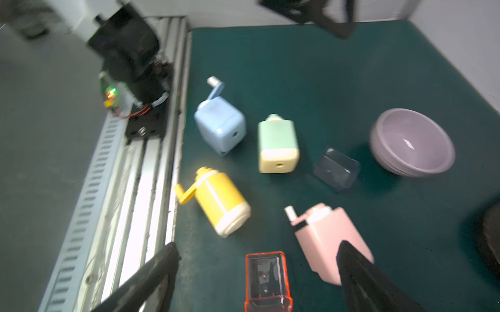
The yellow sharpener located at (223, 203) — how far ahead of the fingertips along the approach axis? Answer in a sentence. Ignoring sideways offset, the yellow sharpener located at (223, 203) is ahead of the fingertips along the approach axis by 10.4 cm.
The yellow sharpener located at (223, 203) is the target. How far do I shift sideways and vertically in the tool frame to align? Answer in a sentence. The in-plane displacement from the gripper axis to the yellow sharpener located at (223, 203) amounts to 4.0 cm left and 6.0 cm down.
